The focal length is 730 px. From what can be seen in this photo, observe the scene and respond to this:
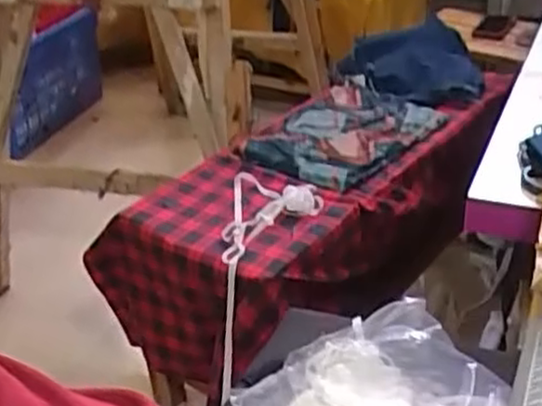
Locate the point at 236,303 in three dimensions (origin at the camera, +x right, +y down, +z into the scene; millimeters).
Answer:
(-51, 149, 1088)

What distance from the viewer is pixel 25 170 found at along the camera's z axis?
1701 mm

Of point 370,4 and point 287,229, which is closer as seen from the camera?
point 287,229

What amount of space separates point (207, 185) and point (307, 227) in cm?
21.7

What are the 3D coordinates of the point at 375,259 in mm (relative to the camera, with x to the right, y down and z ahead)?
(199, 108, 1391)

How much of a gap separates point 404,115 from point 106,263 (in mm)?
675

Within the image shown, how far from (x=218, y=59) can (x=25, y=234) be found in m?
0.73

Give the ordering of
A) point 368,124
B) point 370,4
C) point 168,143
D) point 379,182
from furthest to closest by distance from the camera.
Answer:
point 168,143, point 370,4, point 368,124, point 379,182

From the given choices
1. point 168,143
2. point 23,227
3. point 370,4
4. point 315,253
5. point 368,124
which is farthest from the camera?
point 168,143

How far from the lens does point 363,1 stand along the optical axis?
2290 millimetres

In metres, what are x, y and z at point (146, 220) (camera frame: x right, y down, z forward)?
(-0.202, 0.029, 1.203)

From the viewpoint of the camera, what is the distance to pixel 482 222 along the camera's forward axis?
0.65m

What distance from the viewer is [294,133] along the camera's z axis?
1.42 meters

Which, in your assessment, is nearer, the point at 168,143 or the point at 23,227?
the point at 23,227

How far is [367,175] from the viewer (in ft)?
4.17

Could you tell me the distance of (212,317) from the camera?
1.19m

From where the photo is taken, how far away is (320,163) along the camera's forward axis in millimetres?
1311

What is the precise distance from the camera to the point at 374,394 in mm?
762

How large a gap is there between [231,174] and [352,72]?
0.47 metres

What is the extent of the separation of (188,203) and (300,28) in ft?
3.90

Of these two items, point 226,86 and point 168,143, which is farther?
point 168,143

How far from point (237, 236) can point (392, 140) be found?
1.326ft

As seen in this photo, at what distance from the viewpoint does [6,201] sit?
1817 millimetres
